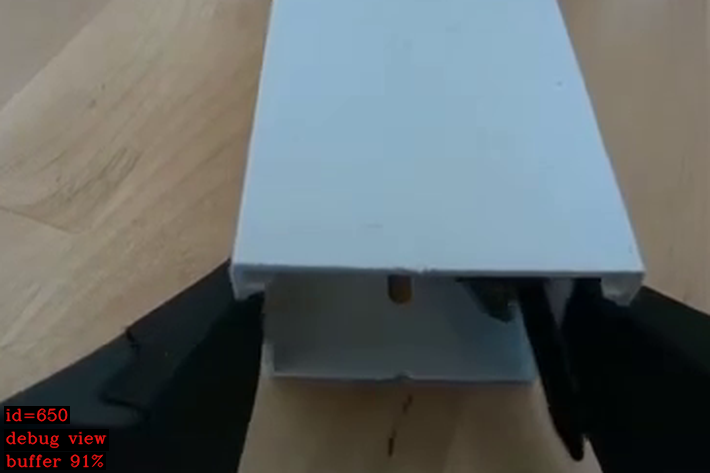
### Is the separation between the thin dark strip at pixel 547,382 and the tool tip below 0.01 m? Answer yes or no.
No.

